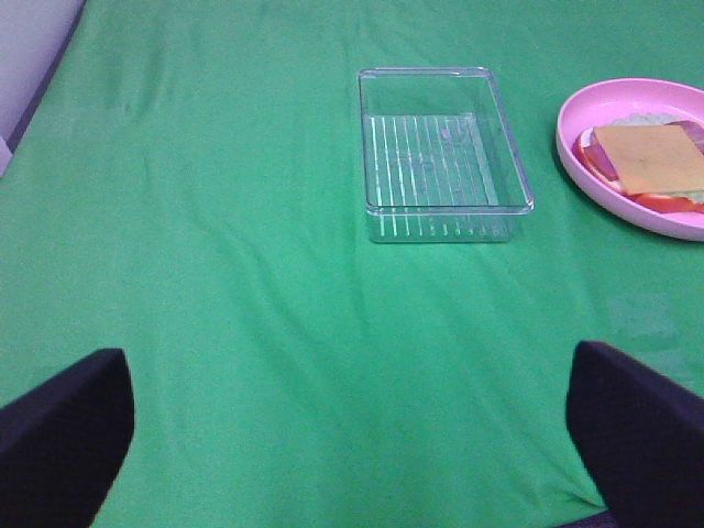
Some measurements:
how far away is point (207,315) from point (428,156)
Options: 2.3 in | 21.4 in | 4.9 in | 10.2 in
10.2 in
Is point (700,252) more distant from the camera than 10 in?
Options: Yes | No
Yes
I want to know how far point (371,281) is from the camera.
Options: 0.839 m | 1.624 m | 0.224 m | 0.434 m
0.434 m
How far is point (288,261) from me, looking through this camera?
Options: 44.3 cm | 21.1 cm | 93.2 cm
44.3 cm
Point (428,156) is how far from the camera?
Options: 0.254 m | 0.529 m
0.529 m
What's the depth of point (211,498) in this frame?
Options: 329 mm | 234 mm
329 mm
